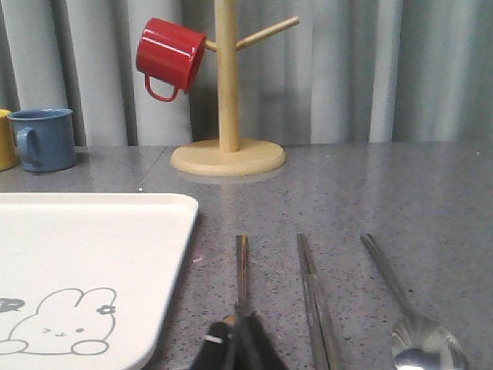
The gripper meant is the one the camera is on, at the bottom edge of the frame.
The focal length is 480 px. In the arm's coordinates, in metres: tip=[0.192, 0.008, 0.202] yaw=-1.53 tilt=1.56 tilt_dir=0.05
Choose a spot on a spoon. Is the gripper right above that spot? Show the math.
Spoon: at (421, 354)
Where the gripper would land: below the picture
Offset right in the picture ≈ 0.094 m
Offset up in the picture ≈ 0.119 m
Picture right, in the arm's axes = (cos(yaw), sin(yaw)) = (cos(-1.53), sin(-1.53)) = (0.041, -0.999)
Picture up, in the arm's axes = (-sin(yaw), cos(yaw)) = (0.999, 0.041)
Move = offset right * picture right + offset up * picture up = 0.094 * (0.041, -0.999) + 0.119 * (0.999, 0.041) = (0.123, -0.089) m
New position = tip + move = (0.192, 0.008) + (0.123, -0.089) = (0.315, -0.081) m
Length of the move = sqrt(0.123^2 + (-0.089)^2) = 0.152 m
Lined up (within 0.02 m)? 0.152 >= 0.02, so no
